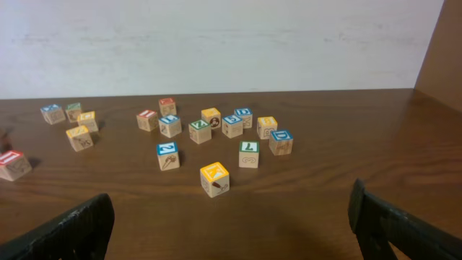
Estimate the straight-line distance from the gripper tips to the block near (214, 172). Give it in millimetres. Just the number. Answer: 217
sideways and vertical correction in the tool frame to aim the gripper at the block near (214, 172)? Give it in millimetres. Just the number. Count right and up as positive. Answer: (-21, -110)
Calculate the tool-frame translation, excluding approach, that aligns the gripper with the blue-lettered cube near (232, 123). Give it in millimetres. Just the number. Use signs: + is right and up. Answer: (4, -96)
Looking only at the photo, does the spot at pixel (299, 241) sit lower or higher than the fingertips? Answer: lower
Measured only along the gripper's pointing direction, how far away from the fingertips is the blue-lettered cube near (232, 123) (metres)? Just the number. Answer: 0.317
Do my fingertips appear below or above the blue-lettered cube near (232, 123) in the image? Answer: below
